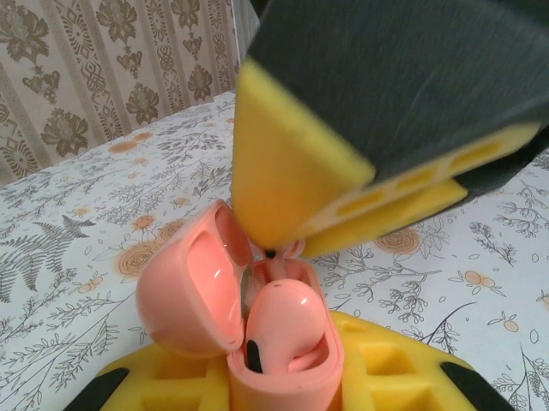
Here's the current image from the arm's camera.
Operator: Does pixel (x=135, y=280) fall at a range of less than 140 millimetres from the camera? Return JSON.
Robot: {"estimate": false}
Operator: Say the depth of pixel (x=176, y=107). Answer in mm. Return JSON.
Robot: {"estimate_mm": 649}
Operator: How far is pixel (x=183, y=158) from me, looking through this camera? Answer in mm. Return JSON.
Robot: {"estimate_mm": 448}
Operator: What's the range from the camera to pixel (x=373, y=294)? Answer in mm. Return JSON.
Robot: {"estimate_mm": 241}
Operator: is pixel (x=500, y=231) nearer to camera compared to pixel (x=295, y=14)
Return JSON.
Robot: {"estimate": false}
Operator: I want to know how far pixel (x=228, y=141) is from the camera. Answer in mm. Return JSON.
Robot: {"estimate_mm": 484}
Operator: How far from pixel (x=228, y=141) is pixel (x=135, y=280)? Answer in mm. Return JSON.
Robot: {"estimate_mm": 268}
Operator: How far would I have to move to get from pixel (x=183, y=158) to pixel (x=295, y=14) in a straight line? Answer in mm. Return JSON.
Robot: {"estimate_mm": 408}
